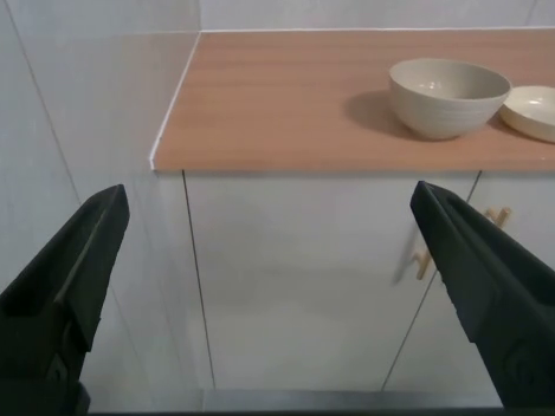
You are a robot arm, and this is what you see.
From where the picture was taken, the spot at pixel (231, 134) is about 0.516 m away.
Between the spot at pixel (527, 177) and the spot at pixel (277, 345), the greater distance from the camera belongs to the spot at pixel (277, 345).
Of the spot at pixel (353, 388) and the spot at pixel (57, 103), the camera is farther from the spot at pixel (353, 388).
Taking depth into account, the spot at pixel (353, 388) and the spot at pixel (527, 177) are 0.687 m apart.
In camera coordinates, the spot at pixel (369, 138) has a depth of 0.522 m.
